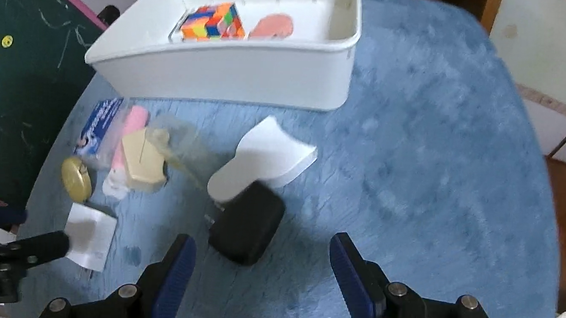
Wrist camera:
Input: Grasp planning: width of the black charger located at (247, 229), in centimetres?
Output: roughly 4.1 cm
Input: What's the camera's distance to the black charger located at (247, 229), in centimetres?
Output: Depth: 16.9 cm.
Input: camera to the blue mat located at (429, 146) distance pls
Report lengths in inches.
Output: Around 7.6 in.
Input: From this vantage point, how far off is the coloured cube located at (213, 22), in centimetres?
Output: It's roughly 25.2 cm from the lens.
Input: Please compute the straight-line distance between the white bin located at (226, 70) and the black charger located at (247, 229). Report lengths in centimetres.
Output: Roughly 13.1 cm in a straight line.
